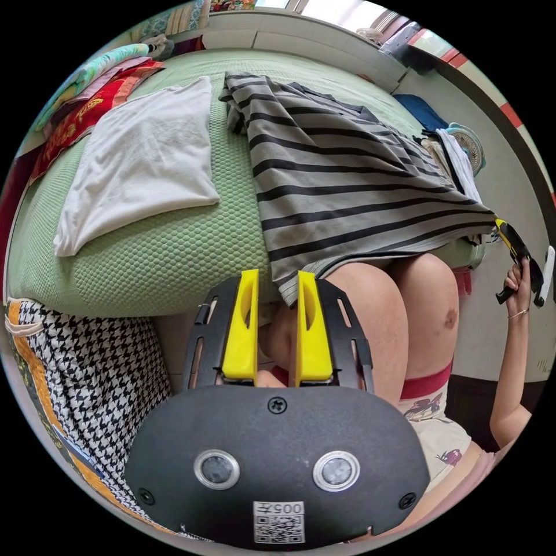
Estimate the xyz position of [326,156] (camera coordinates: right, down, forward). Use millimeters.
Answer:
(77, -204, 214)

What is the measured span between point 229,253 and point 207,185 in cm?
10.0

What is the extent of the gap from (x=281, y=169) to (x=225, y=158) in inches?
3.78

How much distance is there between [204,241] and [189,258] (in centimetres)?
3.0

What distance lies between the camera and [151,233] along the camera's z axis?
0.174m

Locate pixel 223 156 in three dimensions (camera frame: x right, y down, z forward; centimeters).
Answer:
(-8.9, -19.7, 20.3)

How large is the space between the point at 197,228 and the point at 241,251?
0.068m

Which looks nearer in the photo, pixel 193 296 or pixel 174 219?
pixel 174 219

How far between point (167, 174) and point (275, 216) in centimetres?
17.5

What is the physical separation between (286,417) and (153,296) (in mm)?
241

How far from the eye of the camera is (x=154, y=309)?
0.210 meters

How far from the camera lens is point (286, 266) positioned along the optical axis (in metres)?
0.212

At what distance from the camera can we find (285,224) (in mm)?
205

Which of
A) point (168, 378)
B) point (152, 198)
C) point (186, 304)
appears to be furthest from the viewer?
point (168, 378)

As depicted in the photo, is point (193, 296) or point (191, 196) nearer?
point (191, 196)

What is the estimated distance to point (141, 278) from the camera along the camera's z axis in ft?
0.580

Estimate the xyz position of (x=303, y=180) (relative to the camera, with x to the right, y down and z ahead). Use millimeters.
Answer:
(34, -144, 206)

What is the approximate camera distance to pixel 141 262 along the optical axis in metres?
0.173

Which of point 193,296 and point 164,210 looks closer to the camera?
point 164,210

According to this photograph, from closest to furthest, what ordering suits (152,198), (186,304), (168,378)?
(152,198) → (186,304) → (168,378)

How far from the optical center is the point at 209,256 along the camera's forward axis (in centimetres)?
20.0

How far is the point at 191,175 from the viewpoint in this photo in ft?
0.580

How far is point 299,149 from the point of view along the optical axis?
0.201 m
